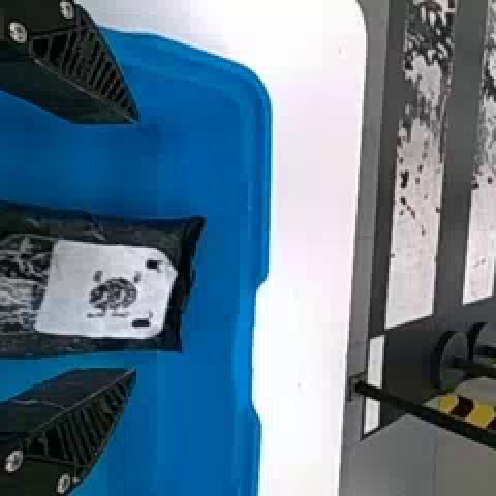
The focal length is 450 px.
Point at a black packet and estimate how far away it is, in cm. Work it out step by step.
Pixel: (67, 286)
Endpoints: (41, 356), (62, 211)
Size in pixels = √((62 − 41)² + (356 − 211)²) = 147 px
Real size ≈ 7.4 cm
Depth = focal length × real size / size in pixels = 450 × 7.4 / 147 = 22.7 cm
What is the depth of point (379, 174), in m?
1.726
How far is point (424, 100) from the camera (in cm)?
189.2
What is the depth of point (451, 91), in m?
2.044
